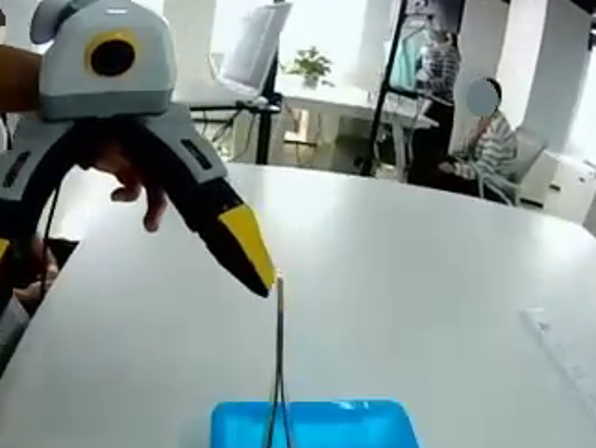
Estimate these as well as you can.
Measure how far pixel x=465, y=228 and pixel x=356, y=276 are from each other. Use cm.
33.7

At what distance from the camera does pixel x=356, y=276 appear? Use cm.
46.0

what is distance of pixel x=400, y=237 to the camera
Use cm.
58.5

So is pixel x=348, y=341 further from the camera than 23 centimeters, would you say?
yes

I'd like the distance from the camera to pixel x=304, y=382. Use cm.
29.8

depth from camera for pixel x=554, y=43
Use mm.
3229

